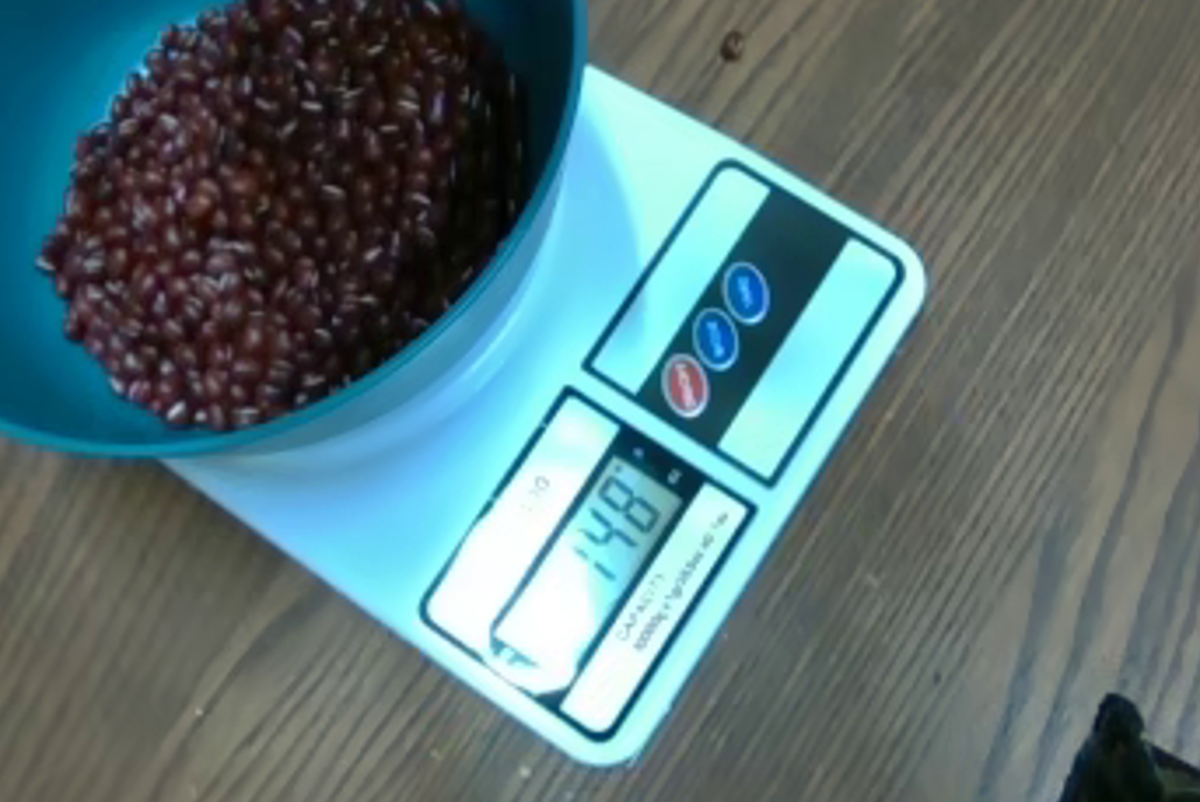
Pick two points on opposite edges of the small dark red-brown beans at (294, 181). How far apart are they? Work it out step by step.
Physical size ≈ 12.4 cm
Endpoints: (86, 351), (480, 31)
Size in the image = sqrt((480 - 86)^2 + (351 - 31)^2) = 508 px
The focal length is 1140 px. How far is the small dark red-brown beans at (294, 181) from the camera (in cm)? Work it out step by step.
Depth = focal length * physical size / size in the image = 1140 * 12.4 / 508 = 27.8 cm
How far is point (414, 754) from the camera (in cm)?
28.5
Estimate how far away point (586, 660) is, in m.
0.269
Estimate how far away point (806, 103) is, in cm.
31.9
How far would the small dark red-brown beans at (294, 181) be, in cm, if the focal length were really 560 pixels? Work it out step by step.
Depth = focal length * physical size / size in the image = 560 * 12.4 / 508 = 13.7 cm
